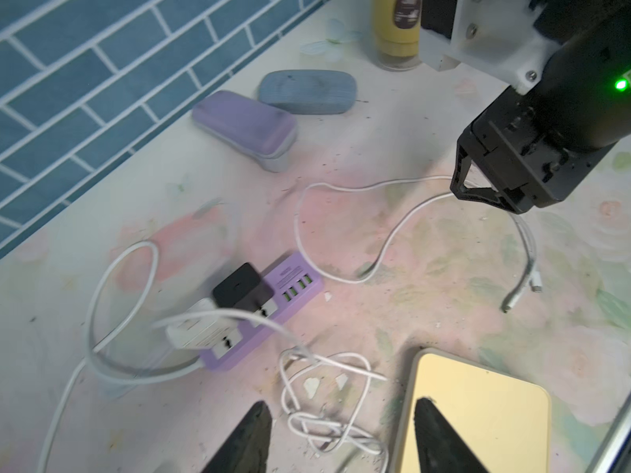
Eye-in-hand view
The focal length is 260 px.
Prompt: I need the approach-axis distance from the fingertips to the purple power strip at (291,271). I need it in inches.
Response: Around 8.3 in.

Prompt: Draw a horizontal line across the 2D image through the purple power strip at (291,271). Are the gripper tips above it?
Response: No.

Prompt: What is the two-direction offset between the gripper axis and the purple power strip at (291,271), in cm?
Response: Left by 6.0 cm, down by 7.4 cm.

